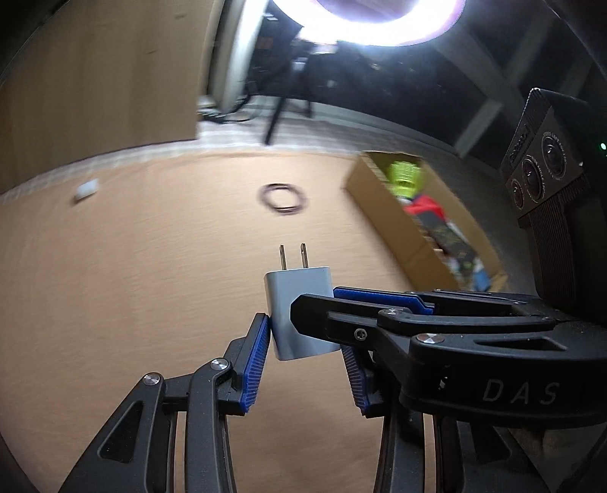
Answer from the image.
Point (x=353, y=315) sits 3 inches from the camera.
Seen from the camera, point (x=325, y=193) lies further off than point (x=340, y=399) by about 5 inches.
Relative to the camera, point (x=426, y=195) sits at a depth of 15 inches.
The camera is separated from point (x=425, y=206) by 12 inches.
